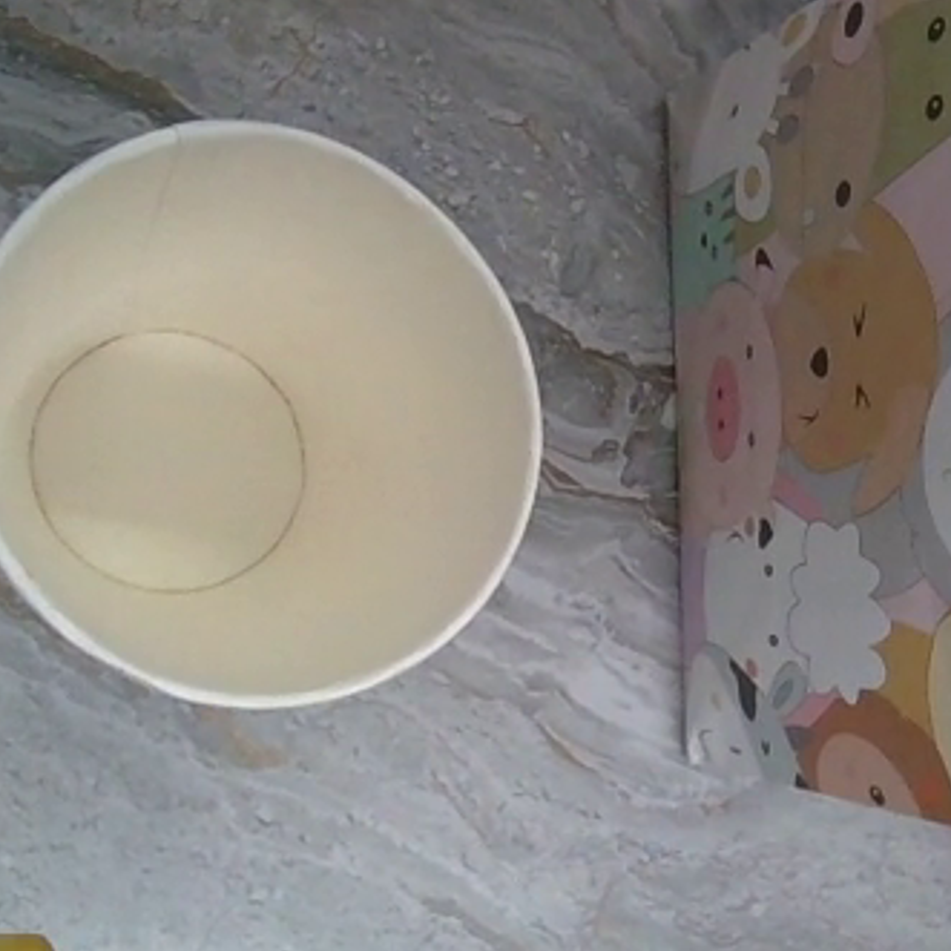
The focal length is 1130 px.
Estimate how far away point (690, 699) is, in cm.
34.2
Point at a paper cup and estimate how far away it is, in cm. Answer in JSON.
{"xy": [242, 395], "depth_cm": 26.9}
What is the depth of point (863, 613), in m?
0.269
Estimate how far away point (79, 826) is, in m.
0.274
